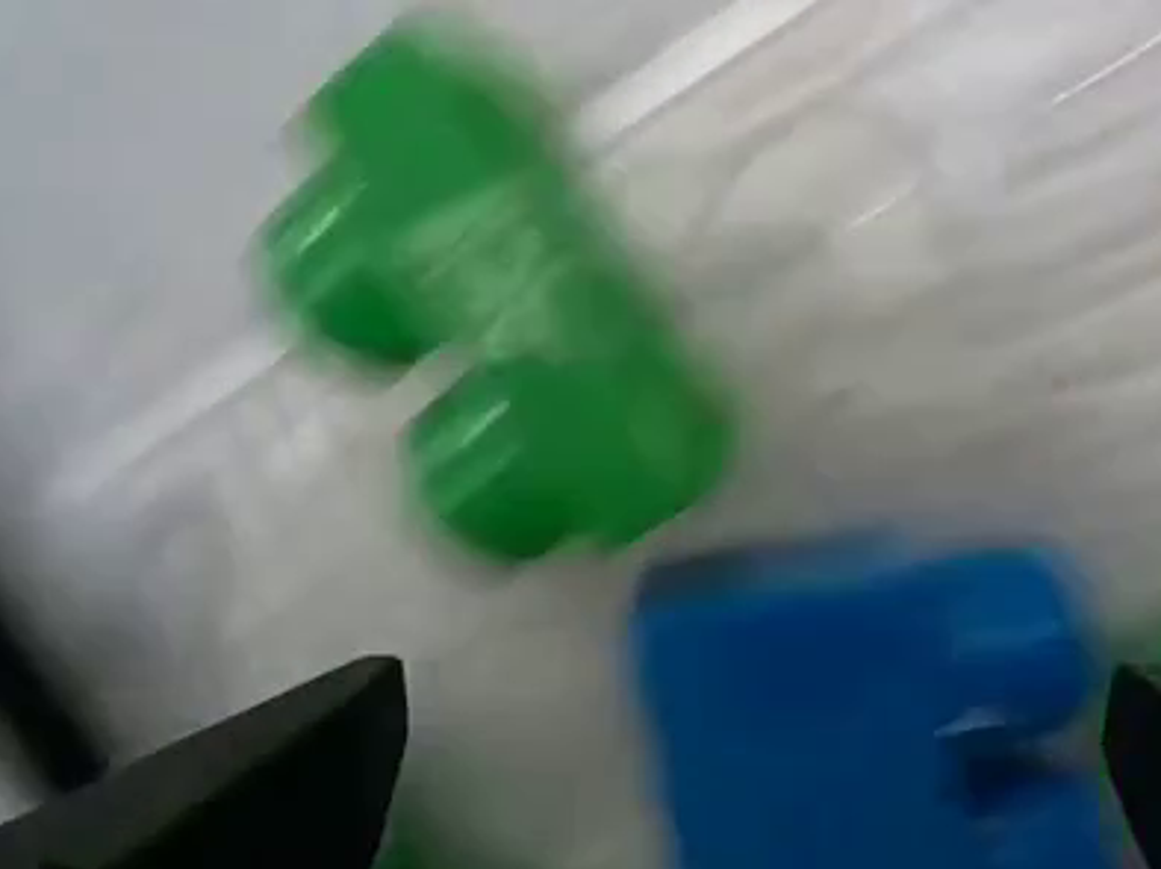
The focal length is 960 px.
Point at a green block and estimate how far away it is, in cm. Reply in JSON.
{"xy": [481, 325], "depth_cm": 11.5}
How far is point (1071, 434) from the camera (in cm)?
14.1
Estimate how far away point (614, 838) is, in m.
0.163
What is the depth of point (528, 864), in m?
0.166
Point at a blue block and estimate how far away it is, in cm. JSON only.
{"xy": [864, 782], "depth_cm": 12.0}
